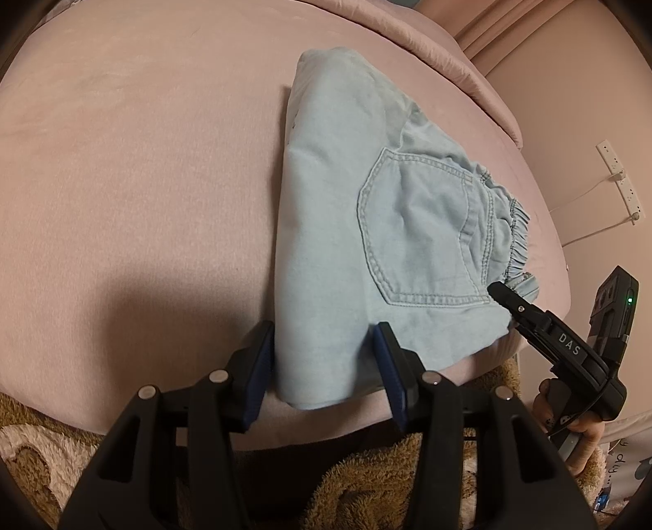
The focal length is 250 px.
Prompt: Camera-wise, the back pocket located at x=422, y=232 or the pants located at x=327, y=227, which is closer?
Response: the pants

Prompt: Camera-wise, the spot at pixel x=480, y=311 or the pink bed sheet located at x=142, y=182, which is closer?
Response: the pink bed sheet located at x=142, y=182

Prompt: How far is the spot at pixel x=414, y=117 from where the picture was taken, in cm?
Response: 16.4 centimetres

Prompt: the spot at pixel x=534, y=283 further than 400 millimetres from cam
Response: no

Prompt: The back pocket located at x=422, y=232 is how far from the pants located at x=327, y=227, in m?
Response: 0.073 metres

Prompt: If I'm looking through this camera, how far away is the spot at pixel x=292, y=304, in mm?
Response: 103 millimetres

